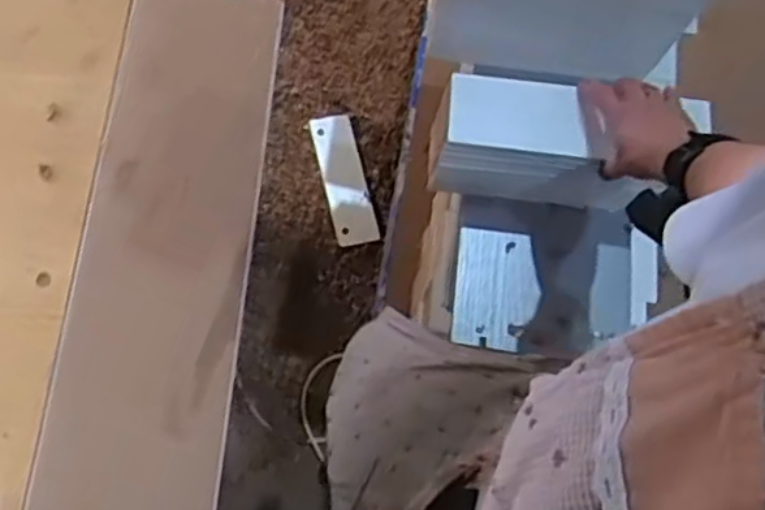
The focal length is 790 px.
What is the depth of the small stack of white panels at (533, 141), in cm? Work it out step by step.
Edge pixels: (430, 164), (637, 187)
Actual size ≈ 23.7 cm
Size in pixels = √((637 − 430)² + (187 − 164)²) = 208 px
Distance from the camera = focal length × actual size ÷ size in pixels = 790 × 23.7 ÷ 208 = 90.0 cm
